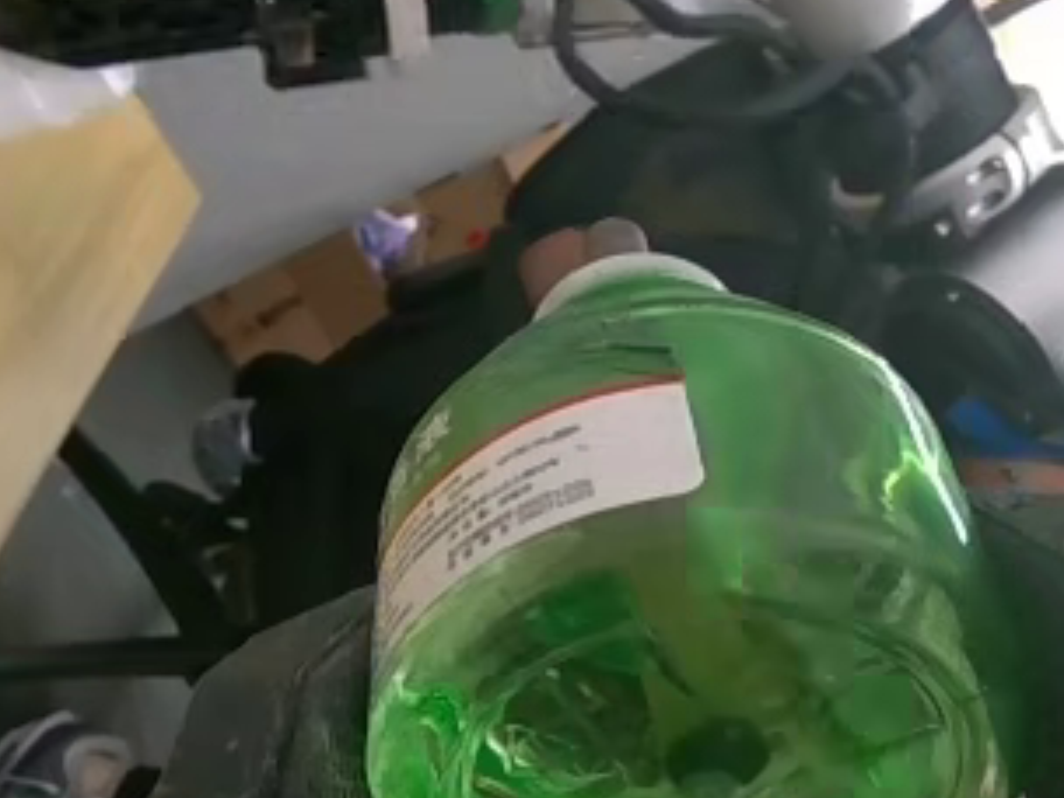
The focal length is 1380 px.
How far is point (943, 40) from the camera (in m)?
0.399
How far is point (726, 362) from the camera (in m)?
0.092
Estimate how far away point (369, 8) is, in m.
0.360
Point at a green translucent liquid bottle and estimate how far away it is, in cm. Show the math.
Position in the image: (687, 719)
Edge pixels: (379, 612), (995, 612)
Size in the image = 995 − 379 = 616 px
True size ≈ 3.8 cm
Distance from the camera = focal length × true size ÷ size in the image = 1380 × 3.8 ÷ 616 = 8.5 cm
